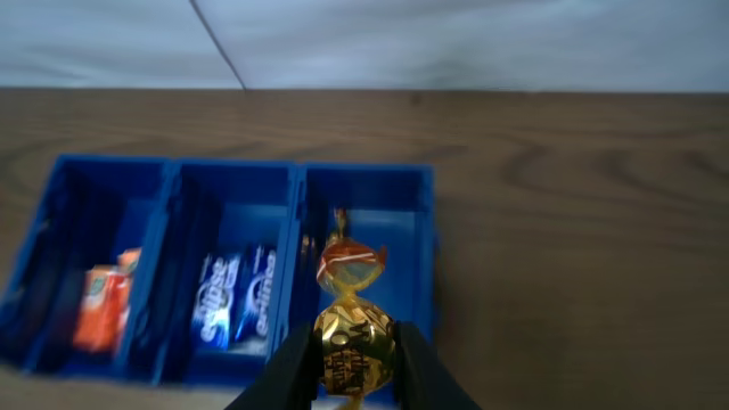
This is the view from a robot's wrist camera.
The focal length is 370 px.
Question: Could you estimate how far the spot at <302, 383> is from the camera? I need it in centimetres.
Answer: 6.6

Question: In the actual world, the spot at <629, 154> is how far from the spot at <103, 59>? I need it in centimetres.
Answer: 52.0

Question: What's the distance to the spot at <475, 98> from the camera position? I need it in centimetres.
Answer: 37.9

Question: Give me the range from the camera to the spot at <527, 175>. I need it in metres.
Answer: 0.346

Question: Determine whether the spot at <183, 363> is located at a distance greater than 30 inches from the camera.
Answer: Nope

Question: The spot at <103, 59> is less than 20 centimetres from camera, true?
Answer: Nope

